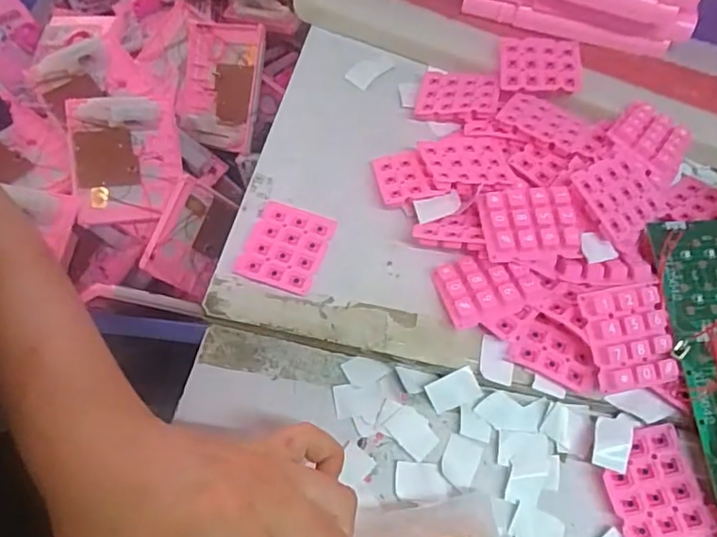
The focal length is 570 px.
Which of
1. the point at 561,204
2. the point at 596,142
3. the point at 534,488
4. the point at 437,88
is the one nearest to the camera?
the point at 534,488

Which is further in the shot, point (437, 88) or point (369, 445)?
point (437, 88)

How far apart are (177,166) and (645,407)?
24.44 inches

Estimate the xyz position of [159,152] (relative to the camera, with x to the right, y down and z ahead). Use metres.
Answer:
(-0.260, -0.152, 0.750)

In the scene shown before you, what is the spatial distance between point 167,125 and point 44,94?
0.182m

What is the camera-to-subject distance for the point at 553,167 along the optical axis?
0.398 m

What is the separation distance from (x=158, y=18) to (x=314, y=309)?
0.689 metres

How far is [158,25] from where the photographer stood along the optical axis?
841 millimetres

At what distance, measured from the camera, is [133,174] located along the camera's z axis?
2.425 feet

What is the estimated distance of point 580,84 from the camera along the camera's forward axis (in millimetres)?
428

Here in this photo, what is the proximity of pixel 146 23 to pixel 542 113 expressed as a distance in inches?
26.80

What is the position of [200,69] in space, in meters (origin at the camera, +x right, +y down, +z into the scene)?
(-0.222, -0.280, 0.807)

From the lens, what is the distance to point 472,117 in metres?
0.417

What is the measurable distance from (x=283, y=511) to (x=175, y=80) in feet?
2.467

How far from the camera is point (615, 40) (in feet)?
1.438

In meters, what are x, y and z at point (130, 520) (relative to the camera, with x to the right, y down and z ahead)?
(-0.085, 0.094, 0.209)

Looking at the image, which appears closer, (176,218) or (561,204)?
(561,204)

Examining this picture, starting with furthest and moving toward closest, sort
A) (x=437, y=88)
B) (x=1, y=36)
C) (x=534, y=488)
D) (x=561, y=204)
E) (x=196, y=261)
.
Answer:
(x=1, y=36) → (x=196, y=261) → (x=437, y=88) → (x=561, y=204) → (x=534, y=488)

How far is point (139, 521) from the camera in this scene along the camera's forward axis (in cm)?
20.8

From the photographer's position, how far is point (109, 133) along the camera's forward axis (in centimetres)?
73.7

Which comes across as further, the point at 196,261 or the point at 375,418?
the point at 196,261

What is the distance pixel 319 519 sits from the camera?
0.238 m

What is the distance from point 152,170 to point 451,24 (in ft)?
1.479
